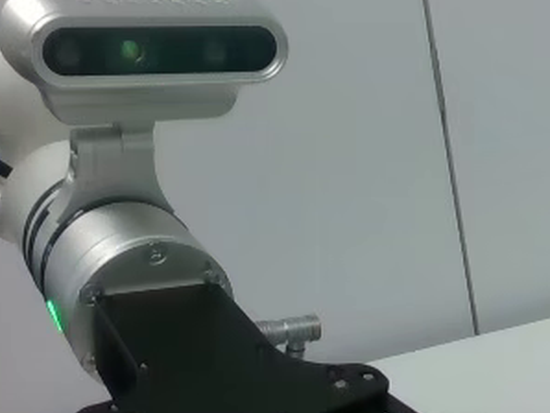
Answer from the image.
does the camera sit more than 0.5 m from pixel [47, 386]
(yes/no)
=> Yes
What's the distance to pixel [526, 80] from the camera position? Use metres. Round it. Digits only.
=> 0.82
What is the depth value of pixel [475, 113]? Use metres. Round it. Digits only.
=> 0.82
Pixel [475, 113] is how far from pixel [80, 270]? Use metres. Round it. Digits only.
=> 0.47
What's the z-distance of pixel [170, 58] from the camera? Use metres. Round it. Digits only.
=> 0.39
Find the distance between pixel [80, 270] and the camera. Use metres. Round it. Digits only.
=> 0.42
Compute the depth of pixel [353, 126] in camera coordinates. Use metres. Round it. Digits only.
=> 0.81
